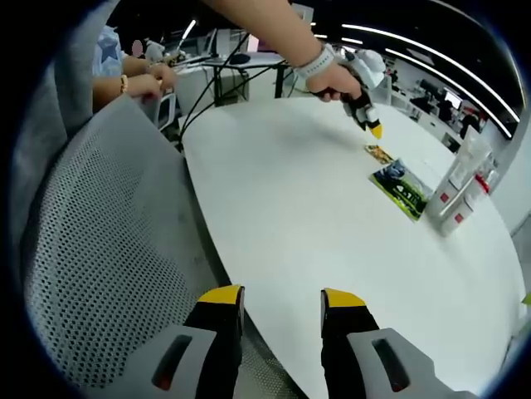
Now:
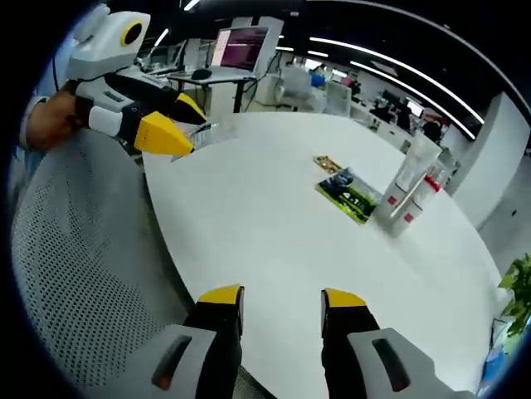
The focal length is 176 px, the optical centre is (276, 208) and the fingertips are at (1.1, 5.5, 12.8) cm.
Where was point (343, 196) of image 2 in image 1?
[397, 189]
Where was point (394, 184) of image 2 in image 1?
[447, 181]
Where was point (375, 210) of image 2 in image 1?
[426, 207]
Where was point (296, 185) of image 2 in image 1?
[348, 176]
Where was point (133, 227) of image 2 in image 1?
[173, 214]
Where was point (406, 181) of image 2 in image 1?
[458, 179]
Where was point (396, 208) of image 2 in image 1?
[446, 206]
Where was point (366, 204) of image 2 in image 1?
[418, 200]
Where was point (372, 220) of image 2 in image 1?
[424, 217]
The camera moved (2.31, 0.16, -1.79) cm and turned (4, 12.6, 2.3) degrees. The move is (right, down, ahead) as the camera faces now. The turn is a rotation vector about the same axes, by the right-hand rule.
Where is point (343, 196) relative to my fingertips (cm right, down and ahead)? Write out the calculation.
Match in image 1: (397, 189)
Lens distortion: too large to triangulate
Depth by eye ≈ 32.4 cm
Right of the camera ≈ 13.1 cm
Down from the camera ≈ -2.3 cm
Offset = (right, down, depth) − fingertips = (13.1, -2.3, 32.4) − (1.1, 5.5, 12.8) = (12.0, -7.8, 19.6) cm
Between the fingers? no
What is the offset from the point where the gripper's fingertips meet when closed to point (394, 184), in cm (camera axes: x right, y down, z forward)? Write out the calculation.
Match in image 1: (447, 181)
Lens distortion: too large to triangulate
Depth by eye ≈ 26.6 cm
Right of the camera ≈ 21.4 cm
Down from the camera ≈ -4.2 cm
Offset = (right, down, depth) − fingertips = (21.4, -4.2, 26.6) − (1.1, 5.5, 12.8) = (20.3, -9.7, 13.8) cm
Between the fingers? no
